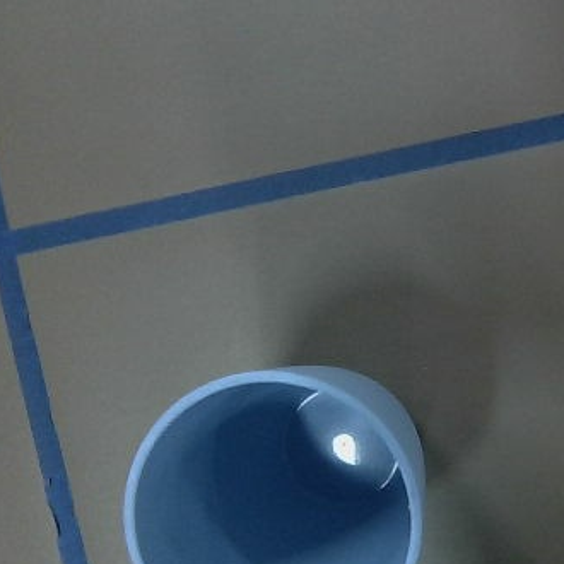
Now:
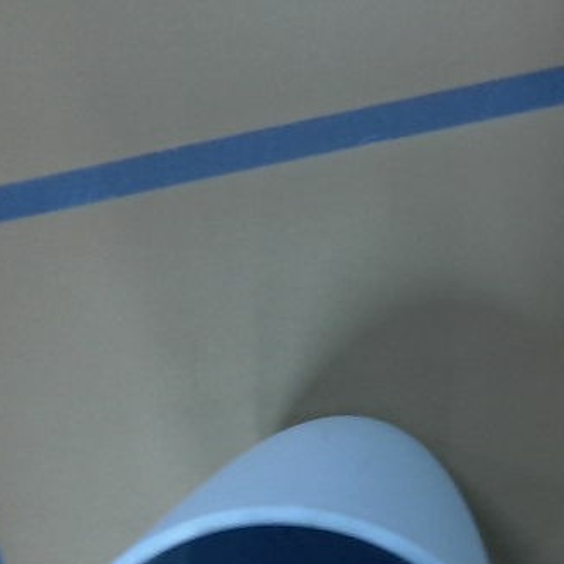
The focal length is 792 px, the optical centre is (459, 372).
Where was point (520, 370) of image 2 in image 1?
[466, 346]
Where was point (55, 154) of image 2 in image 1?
[125, 188]
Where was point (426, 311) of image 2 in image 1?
[397, 303]
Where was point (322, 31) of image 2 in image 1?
[323, 102]
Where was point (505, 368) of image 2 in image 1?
[455, 345]
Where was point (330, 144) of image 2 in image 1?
[328, 181]
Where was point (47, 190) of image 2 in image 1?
[118, 214]
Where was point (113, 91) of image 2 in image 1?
[170, 143]
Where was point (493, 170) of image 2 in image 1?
[445, 200]
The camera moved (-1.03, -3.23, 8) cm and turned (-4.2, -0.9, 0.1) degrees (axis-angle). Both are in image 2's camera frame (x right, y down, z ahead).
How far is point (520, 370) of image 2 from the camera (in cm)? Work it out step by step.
In image 1: (466, 346)
Lens distortion: small
Corrected for the turn = (466, 346) rotated by (4.2, 0.9, -0.1) degrees = (478, 288)
Shift in y = 288 - 370 = -82 px
Pixels from centre = 288 - 372 = -84 px
Depth = (focal length * move down - pixels from centre * move ahead) / shift = (792 * (-3.23) - (-84) * 8) / (-82) = (-2558.16 - (-672)) / (-82) = -1886.16 / (-82) = 23.0 cm
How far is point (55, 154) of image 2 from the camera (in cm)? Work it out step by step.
In image 1: (125, 188)
Lens distortion: small
Corrected for the turn = (125, 188) rotated by (4.2, 0.9, -0.1) degrees = (133, 128)
Shift in x = 133 - 55 = 78 px
Pixels from centre = 133 - 459 = -326 px
Depth = (focal length * move right - pixels from centre * move ahead) / shift = (792 * (-1.03) - (-326) * 8) / 78 = (-815.76 - (-2608)) / 78 = 1792.24 / 78 = 23.0 cm
